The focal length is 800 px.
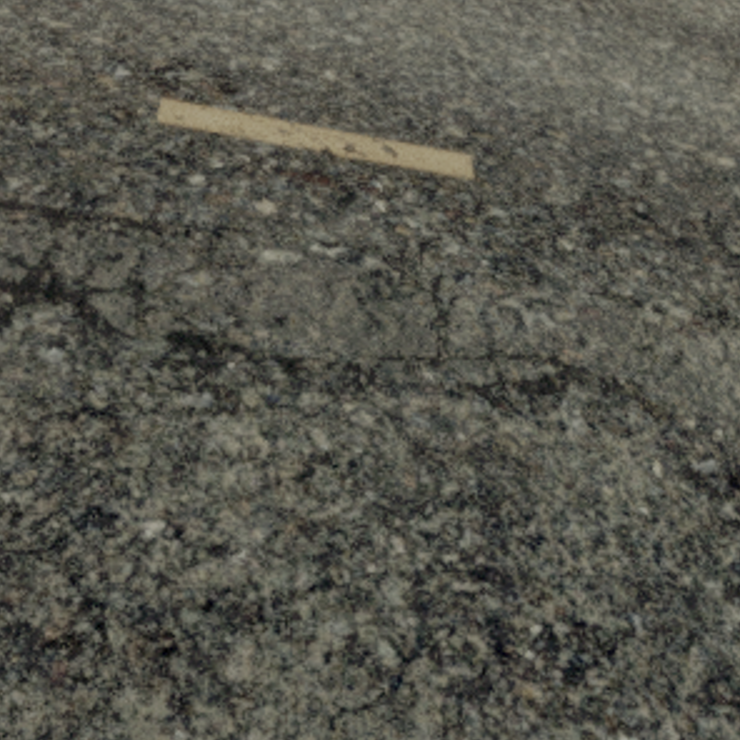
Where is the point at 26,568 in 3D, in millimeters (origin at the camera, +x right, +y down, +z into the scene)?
(-1048, 608, 2293)

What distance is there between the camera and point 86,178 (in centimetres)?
324

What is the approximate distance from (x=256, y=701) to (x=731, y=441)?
2216 mm

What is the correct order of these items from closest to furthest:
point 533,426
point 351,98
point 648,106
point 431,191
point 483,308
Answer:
point 533,426
point 483,308
point 431,191
point 351,98
point 648,106

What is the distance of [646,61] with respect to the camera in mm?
5095

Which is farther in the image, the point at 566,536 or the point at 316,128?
the point at 316,128

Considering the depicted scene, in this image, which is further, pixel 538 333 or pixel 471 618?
pixel 538 333

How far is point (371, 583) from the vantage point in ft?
8.55

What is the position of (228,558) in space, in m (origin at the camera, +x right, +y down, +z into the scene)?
(-0.46, 0.61, 2.51)

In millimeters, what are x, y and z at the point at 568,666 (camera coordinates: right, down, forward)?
(635, 976, 2658)

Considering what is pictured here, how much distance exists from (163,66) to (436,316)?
1810 mm

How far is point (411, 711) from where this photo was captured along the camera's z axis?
242 cm

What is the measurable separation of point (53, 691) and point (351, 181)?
248cm

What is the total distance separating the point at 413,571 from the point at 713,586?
1132mm

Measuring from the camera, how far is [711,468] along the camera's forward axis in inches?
130

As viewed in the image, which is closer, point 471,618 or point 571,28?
point 471,618

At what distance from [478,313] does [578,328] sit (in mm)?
451

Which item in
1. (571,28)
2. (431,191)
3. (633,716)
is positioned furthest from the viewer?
(571,28)

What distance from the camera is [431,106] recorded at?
13.8ft

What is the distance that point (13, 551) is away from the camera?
2.31 meters

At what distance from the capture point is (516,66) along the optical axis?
4666mm

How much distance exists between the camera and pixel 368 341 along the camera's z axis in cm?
318

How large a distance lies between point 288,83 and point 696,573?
9.30ft
